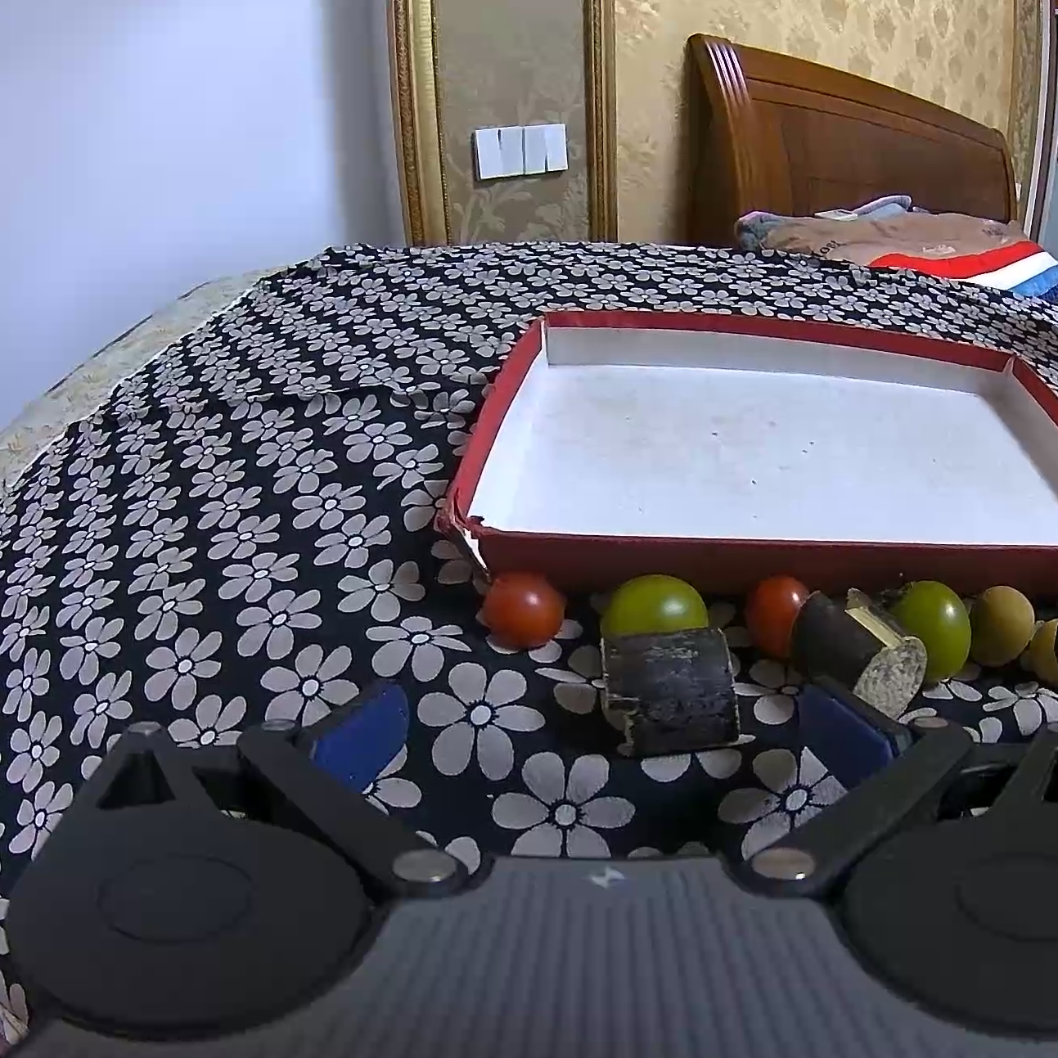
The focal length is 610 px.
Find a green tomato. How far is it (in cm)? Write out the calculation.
Pixel: (652, 605)
Edges: (603, 609), (702, 600)
Span in pixels = √((702 − 603)² + (609 − 600)²) = 99 px
Real span ≈ 3.2 cm
Depth = focal length × real span ÷ span in pixels = 610 × 3.2 ÷ 99 = 19.7 cm
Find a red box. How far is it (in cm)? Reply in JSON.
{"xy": [816, 560], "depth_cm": 20.2}
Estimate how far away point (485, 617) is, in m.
0.21
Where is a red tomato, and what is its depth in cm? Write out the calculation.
Pixel: (522, 610)
Edges: (483, 602), (563, 619)
Span in pixels = √((563 − 483)² + (619 − 602)²) = 82 px
Real span ≈ 2.8 cm
Depth = focal length × real span ÷ span in pixels = 610 × 2.8 ÷ 82 = 20.8 cm
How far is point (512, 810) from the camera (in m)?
0.16
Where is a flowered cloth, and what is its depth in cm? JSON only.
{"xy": [203, 502], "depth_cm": 27.8}
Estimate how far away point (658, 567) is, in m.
0.21
